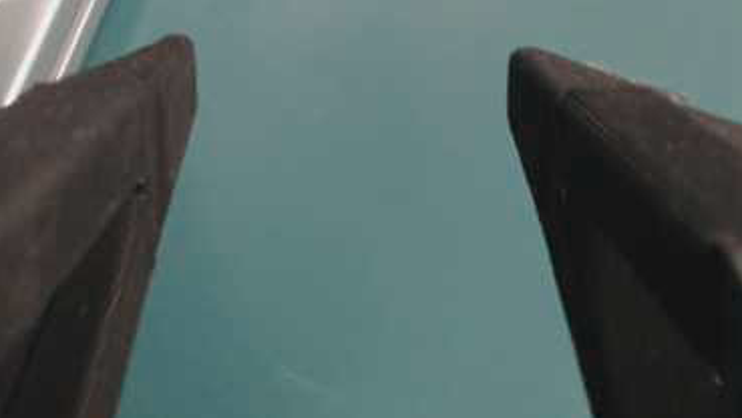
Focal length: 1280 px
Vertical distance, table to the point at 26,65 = 1.2 inches.
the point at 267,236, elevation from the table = 0.0 inches.
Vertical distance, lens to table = 8.6 inches.
